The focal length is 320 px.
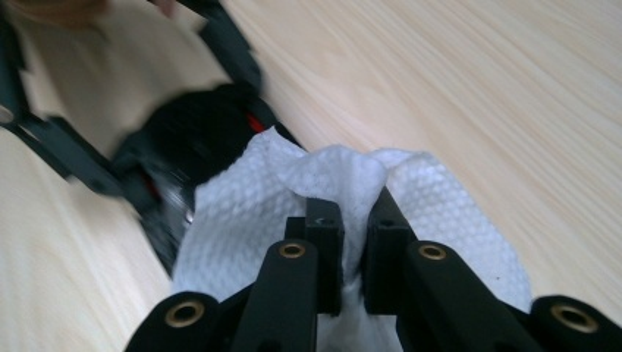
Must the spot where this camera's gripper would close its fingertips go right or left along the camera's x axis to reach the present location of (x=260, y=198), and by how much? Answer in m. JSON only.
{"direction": "left", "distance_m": 0.024}

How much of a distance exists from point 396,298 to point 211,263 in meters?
0.053

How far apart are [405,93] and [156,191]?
0.489 ft

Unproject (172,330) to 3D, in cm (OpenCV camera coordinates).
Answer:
(-2.2, 2.5, 5.1)

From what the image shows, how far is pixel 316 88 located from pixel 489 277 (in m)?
0.136

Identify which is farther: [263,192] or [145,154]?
[145,154]

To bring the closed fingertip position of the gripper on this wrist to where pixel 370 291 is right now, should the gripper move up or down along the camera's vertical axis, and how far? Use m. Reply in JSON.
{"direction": "down", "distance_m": 0.020}

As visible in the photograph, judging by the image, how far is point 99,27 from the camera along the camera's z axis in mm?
199

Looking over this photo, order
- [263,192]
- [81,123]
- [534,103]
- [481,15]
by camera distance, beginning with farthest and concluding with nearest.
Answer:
[481,15]
[534,103]
[81,123]
[263,192]

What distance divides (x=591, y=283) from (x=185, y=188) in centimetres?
18.4

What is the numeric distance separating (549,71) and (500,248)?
0.602ft

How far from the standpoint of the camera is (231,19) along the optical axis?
137 millimetres

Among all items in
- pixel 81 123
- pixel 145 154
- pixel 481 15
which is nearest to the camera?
pixel 145 154

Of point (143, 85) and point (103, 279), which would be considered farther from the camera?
point (143, 85)

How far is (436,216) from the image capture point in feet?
0.319

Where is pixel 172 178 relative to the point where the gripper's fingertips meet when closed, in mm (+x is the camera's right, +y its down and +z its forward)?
(-60, -8, 6)

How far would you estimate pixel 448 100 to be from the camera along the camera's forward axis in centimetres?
19.4

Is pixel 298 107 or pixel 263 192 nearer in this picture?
pixel 263 192

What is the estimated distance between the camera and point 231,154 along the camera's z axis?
115 mm

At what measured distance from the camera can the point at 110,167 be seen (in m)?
0.123

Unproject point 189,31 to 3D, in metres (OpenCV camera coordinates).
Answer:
(-0.077, -0.093, 0.203)

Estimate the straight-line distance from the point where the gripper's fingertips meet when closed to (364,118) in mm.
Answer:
84

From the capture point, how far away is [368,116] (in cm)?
18.3

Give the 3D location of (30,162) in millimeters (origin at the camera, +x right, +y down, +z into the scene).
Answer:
(-136, -7, 153)

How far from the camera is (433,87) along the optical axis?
0.198 metres

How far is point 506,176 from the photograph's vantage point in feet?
0.564
